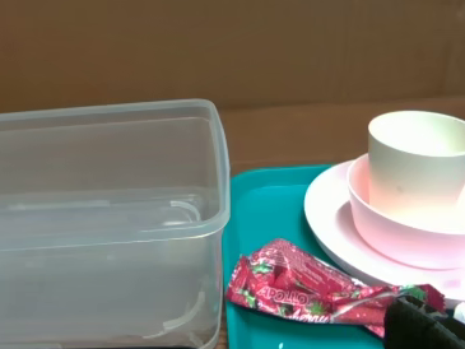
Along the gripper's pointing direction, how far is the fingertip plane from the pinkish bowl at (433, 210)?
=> About 7.3 inches.
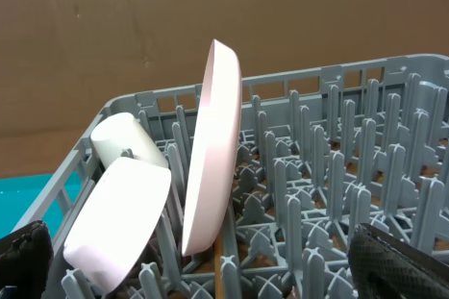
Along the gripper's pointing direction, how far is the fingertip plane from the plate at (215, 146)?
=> About 4.0 inches.
